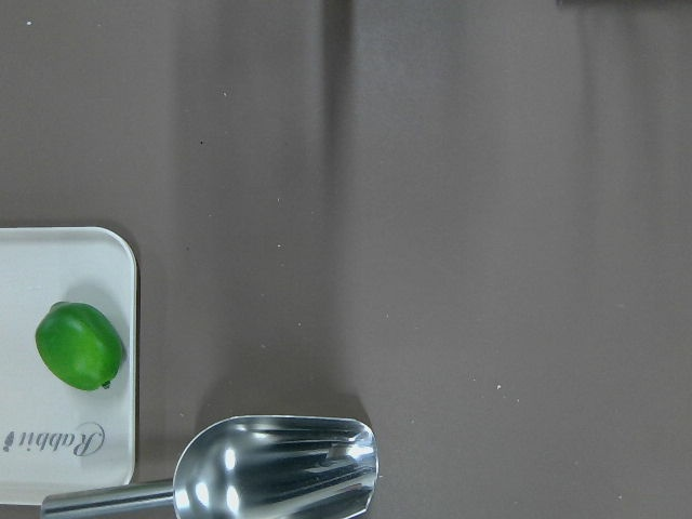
Input: How far back from the lens is pixel (394, 198)? Reply in plain English.
Output: That's 39.6 centimetres.
Input: Where along the depth axis is pixel (511, 416), counting from the camera? Reply in plain English.
Output: 38.5 centimetres, roughly.
Input: Checking: how far is pixel (611, 465) from my camera right now? Reply in plain English.
Output: The camera is 37.8 centimetres from pixel (611, 465).
Input: How far away does pixel (437, 76) sit from the point where this was shot? Reply in plain English.
Output: 39.6 centimetres, roughly.
Input: distance from camera to pixel (593, 190)? Reply in plain English.
Output: The depth is 38.5 centimetres.
Input: the depth at pixel (531, 183)? Reply in plain English.
Output: The depth is 38.8 centimetres.
Input: Pixel (98, 458) is how far from the camera? Reply in plain English.
Output: Roughly 40.4 centimetres.
